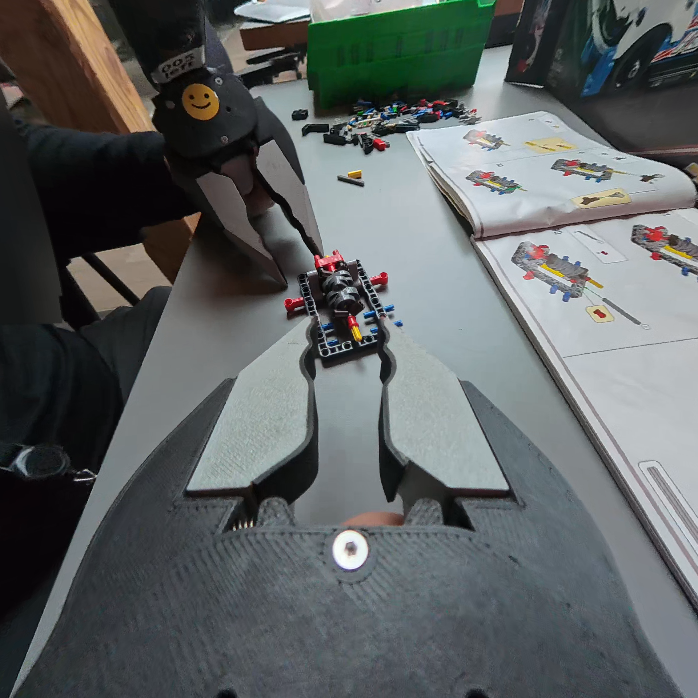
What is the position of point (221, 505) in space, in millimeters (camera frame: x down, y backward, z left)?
(32, -60, 26)

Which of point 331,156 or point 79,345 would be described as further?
point 331,156

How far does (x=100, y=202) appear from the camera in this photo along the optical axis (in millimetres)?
332

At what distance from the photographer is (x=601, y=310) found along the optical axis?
0.666 feet

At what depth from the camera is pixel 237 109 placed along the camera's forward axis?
225 mm

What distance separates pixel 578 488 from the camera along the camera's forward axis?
147 millimetres

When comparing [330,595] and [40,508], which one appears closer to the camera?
[330,595]

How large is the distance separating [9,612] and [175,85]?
0.40 metres

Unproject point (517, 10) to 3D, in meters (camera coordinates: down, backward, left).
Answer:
(-0.694, -0.601, -0.346)

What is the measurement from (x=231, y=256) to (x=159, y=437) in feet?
0.60

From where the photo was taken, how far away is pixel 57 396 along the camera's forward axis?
24.5 cm

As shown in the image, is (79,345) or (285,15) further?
(285,15)

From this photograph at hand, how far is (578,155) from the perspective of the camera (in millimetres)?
323

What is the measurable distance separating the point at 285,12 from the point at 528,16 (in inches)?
18.96

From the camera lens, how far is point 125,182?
1.054ft

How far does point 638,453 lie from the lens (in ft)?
0.49

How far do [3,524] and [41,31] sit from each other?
963mm

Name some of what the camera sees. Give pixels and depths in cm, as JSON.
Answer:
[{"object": "assembly", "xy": [341, 302], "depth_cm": 19.9}, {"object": "open instruction booklet", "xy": [566, 234], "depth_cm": 25.2}, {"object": "green bin", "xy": [396, 49], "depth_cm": 45.6}]
